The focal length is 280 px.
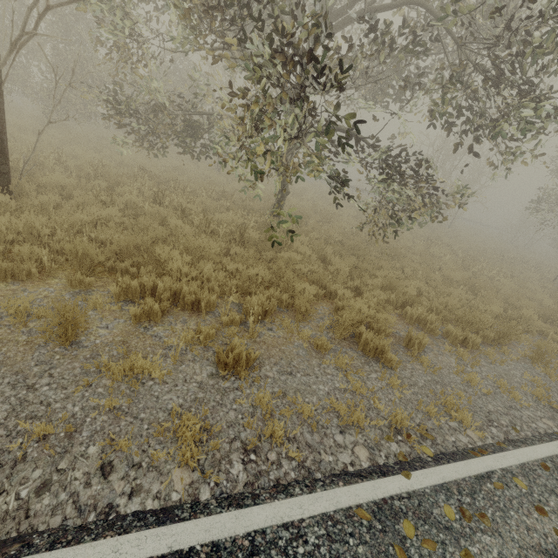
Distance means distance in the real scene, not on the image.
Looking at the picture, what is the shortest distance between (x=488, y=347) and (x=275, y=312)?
16.5 feet

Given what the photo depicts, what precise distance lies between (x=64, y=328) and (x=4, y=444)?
1308 millimetres

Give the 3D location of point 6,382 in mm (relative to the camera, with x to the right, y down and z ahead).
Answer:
(-2779, 1054, 2846)

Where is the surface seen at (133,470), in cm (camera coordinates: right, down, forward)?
(-129, 170, 248)

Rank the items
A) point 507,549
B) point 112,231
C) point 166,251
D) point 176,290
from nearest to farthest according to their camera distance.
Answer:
point 507,549, point 176,290, point 166,251, point 112,231

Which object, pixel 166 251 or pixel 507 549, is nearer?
pixel 507 549

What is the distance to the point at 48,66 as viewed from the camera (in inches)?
512

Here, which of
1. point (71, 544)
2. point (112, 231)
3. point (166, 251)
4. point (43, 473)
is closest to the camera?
point (71, 544)

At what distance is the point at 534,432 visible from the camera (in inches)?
175

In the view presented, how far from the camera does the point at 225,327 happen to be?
4.61 meters

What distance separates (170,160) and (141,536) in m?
17.1

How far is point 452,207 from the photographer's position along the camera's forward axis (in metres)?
8.21

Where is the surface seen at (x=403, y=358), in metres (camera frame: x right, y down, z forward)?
(2.36, 1.52, 5.30)

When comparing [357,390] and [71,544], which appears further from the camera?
[357,390]

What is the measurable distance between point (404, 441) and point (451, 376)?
235 cm

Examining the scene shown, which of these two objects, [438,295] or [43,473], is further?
[438,295]

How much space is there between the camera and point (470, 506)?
292 centimetres

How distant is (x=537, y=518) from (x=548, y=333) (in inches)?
310

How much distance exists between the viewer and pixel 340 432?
3463 millimetres

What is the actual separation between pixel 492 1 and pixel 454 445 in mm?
6892

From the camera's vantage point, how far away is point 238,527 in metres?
2.22

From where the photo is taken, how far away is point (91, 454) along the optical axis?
250 cm

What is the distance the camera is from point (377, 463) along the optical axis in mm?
3184
